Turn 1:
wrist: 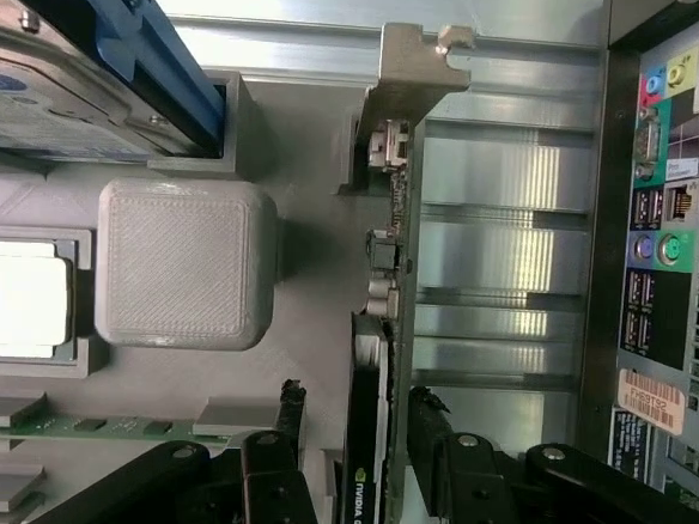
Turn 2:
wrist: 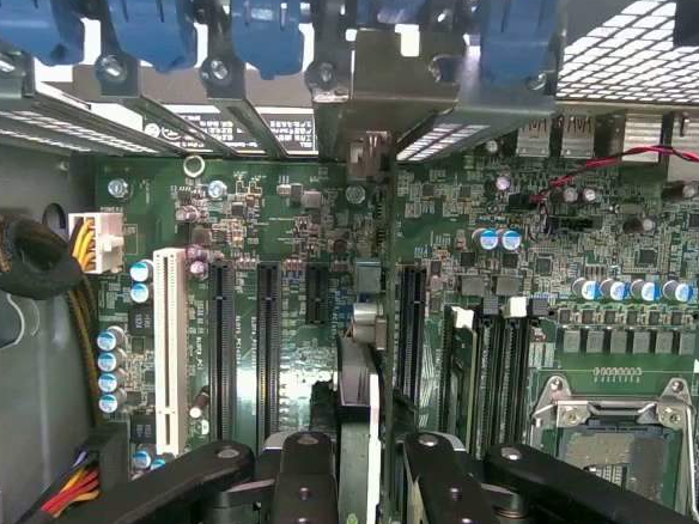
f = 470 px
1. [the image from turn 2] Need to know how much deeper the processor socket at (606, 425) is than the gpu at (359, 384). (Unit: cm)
~8.0 cm.
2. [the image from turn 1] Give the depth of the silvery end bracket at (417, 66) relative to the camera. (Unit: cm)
~9.7 cm.
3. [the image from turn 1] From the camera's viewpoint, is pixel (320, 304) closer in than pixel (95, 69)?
Nope.
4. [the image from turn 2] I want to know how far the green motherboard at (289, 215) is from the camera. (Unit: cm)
~20.0 cm.
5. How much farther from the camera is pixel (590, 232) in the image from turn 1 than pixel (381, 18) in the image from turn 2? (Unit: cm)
13.2 cm.
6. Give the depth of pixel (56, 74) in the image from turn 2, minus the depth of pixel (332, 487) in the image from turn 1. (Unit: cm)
-10.7 cm.
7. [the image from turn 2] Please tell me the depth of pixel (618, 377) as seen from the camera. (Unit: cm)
~21.4 cm.
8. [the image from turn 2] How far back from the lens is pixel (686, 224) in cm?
~20.9 cm.
